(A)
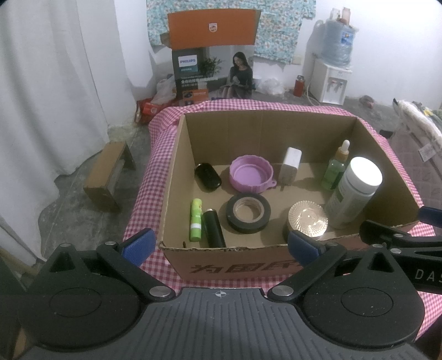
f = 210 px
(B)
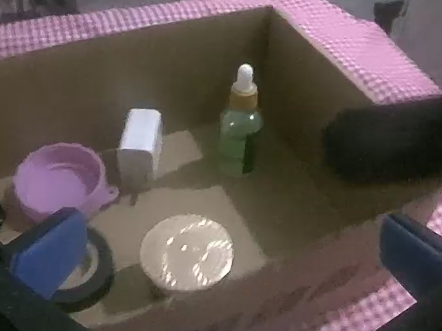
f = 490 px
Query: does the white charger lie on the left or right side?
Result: Left
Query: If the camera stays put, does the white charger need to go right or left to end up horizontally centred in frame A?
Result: Left
